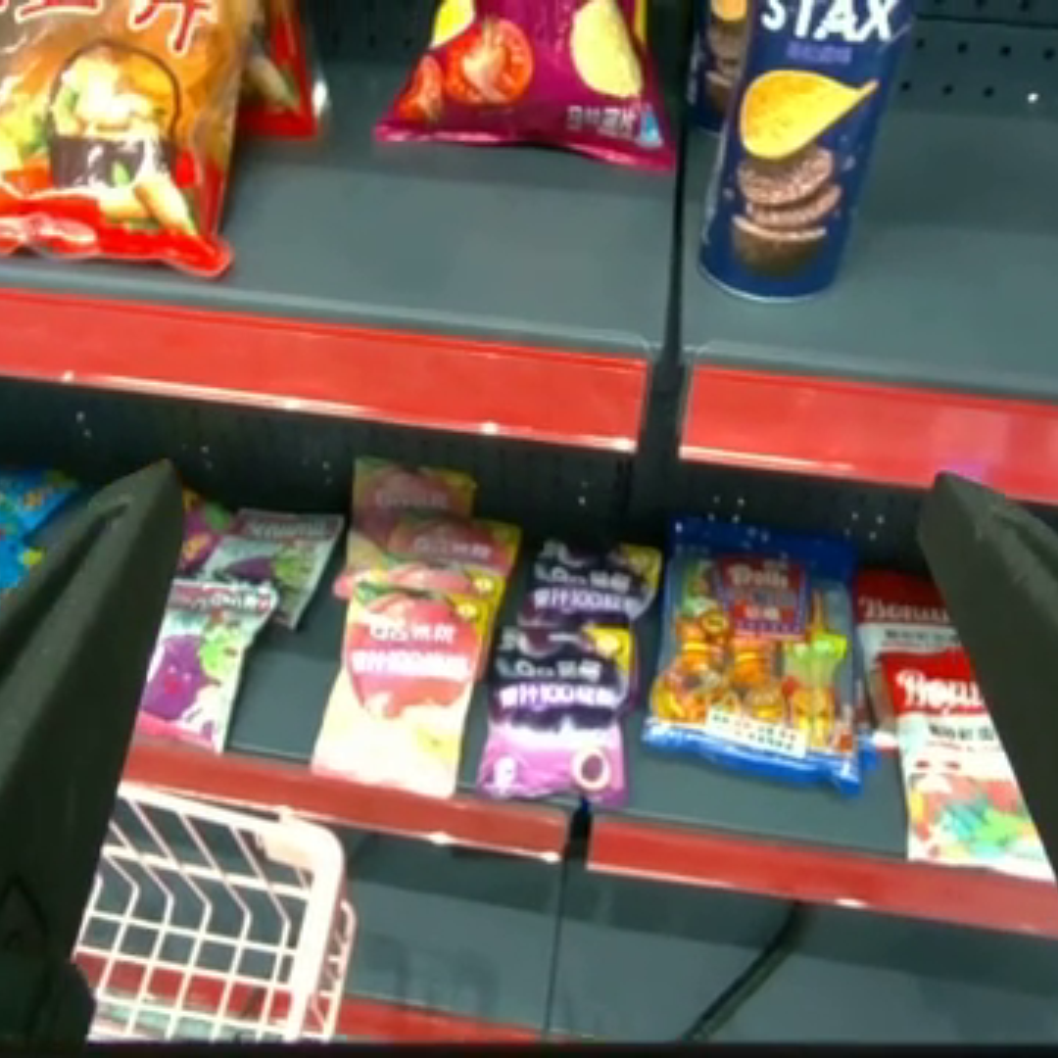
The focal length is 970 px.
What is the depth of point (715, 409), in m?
0.414
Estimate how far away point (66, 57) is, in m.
0.446
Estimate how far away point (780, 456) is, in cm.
41.7
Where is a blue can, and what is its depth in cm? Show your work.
Position in the image: (824, 54)
Endpoints: (727, 122), (867, 159)
Size in the image = sqrt((867 - 727)^2 + (159 - 122)^2) = 145 px
Actual size: about 6.0 cm
Depth = focal length * actual size / size in the image = 970 * 6.0 / 145 = 40.1 cm
